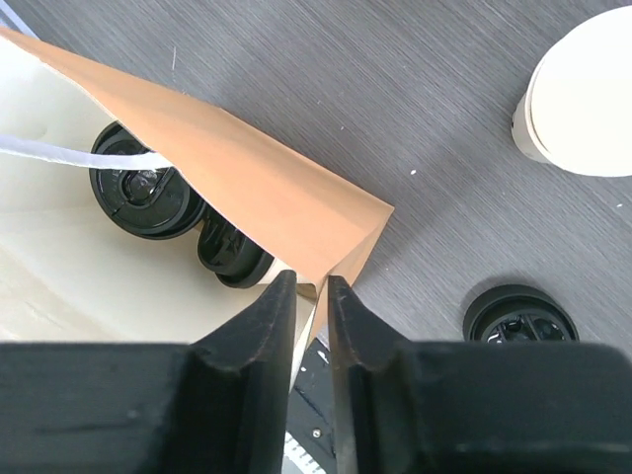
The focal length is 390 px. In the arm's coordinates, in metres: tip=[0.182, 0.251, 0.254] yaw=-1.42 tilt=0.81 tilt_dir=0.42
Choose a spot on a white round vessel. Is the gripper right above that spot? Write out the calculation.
White round vessel: at (583, 99)
Where the gripper would land: (380, 230)
Gap right in the picture ≈ 0.125 m
Gap up in the picture ≈ 0.088 m
Picture right, in the arm's axes = (cos(yaw), sin(yaw)) = (cos(-1.42), sin(-1.42)) = (0.150, -0.989)
Picture up, in the arm's axes = (-sin(yaw), cos(yaw)) = (0.989, 0.150)
Move = gap right × picture right + gap up × picture up = 0.125 × (0.150, -0.989) + 0.088 × (0.989, 0.150) = (0.106, -0.110) m
New position = tip + move = (0.182, 0.251) + (0.106, -0.110) = (0.288, 0.141) m
Length of the move = √(0.106² + (-0.110)²) = 0.153 m
Lined up (within 0.02 m)? 0.153 ≥ 0.02, so no
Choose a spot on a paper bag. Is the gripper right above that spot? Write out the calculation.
Paper bag: at (268, 189)
Where the gripper would land: (380, 230)
Gap right in the picture ≈ -0.022 m
Gap up in the picture ≈ 0.037 m
Picture right, in the arm's axes = (cos(yaw), sin(yaw)) = (cos(-1.42), sin(-1.42)) = (0.150, -0.989)
Picture up, in the arm's axes = (-sin(yaw), cos(yaw)) = (0.989, 0.150)
Move = gap right × picture right + gap up × picture up = -0.022 × (0.150, -0.989) + 0.037 × (0.989, 0.150) = (0.033, 0.027) m
New position = tip + move = (0.182, 0.251) + (0.033, 0.027) = (0.215, 0.278) m
Length of the move = √(0.033² + 0.027²) = 0.043 m
Lined up (within 0.02 m)? 0.043 ≥ 0.02, so no
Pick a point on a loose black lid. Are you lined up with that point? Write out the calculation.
Loose black lid: at (518, 318)
Where the gripper would land: (380, 230)
Gap right in the picture ≈ 0.120 m
Gap up in the picture ≈ -0.065 m
Picture right, in the arm's axes = (cos(yaw), sin(yaw)) = (cos(-1.42), sin(-1.42)) = (0.150, -0.989)
Picture up, in the arm's axes = (-sin(yaw), cos(yaw)) = (0.989, 0.150)
Move = gap right × picture right + gap up × picture up = 0.120 × (0.150, -0.989) + (-0.065) × (0.989, 0.150) = (-0.046, -0.128) m
New position = tip + move = (0.182, 0.251) + (-0.046, -0.128) = (0.136, 0.123) m
Length of the move = √((-0.046)² + (-0.128)²) = 0.136 m
Lined up (within 0.02 m)? 0.136 ≥ 0.02, so no
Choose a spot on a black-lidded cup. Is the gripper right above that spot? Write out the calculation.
Black-lidded cup: at (144, 193)
Where the gripper would land: (380, 230)
Gap right in the picture ≈ -0.143 m
Gap up in the picture ≈ 0.035 m
Picture right, in the arm's axes = (cos(yaw), sin(yaw)) = (cos(-1.42), sin(-1.42)) = (0.150, -0.989)
Picture up, in the arm's axes = (-sin(yaw), cos(yaw)) = (0.989, 0.150)
Move = gap right × picture right + gap up × picture up = -0.143 × (0.150, -0.989) + 0.035 × (0.989, 0.150) = (0.013, 0.147) m
New position = tip + move = (0.182, 0.251) + (0.013, 0.147) = (0.195, 0.398) m
Length of the move = √(0.013² + 0.147²) = 0.148 m
Lined up (within 0.02 m)? 0.148 ≥ 0.02, so no
